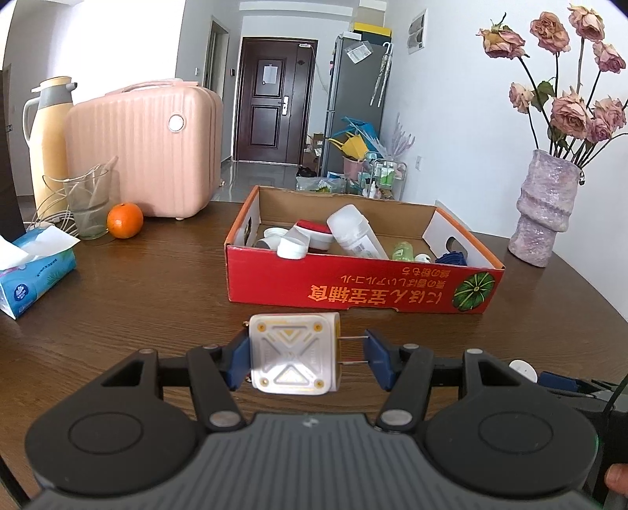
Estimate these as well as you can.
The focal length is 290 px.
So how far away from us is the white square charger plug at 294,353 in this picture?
Roughly 13 centimeters
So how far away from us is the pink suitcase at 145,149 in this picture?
Roughly 40 centimeters
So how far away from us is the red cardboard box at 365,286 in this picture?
Roughly 30 centimeters
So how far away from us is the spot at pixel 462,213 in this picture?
Roughly 122 centimeters
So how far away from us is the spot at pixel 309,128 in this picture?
Roughly 427 centimeters
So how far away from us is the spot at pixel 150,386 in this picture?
Roughly 7 centimeters
